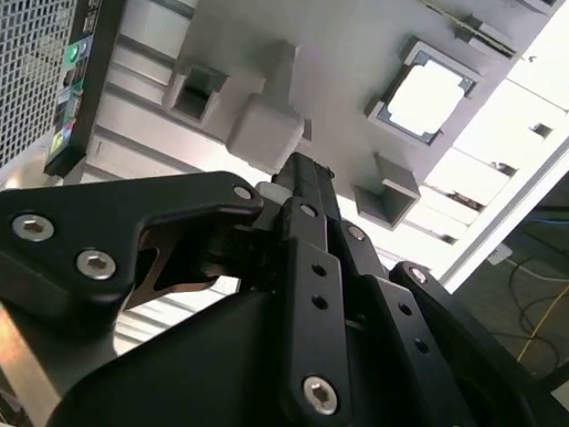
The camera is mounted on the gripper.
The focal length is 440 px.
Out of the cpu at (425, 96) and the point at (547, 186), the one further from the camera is the point at (547, 186).
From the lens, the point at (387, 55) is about 31.1 centimetres away.
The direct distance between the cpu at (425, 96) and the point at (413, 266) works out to 22.2 centimetres.
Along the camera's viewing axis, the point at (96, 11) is 28.5 centimetres out.
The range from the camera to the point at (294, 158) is 16.7 centimetres.
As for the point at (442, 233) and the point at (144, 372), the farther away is the point at (442, 233).
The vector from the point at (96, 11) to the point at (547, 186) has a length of 37.4 centimetres.
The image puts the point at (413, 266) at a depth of 12.2 centimetres.
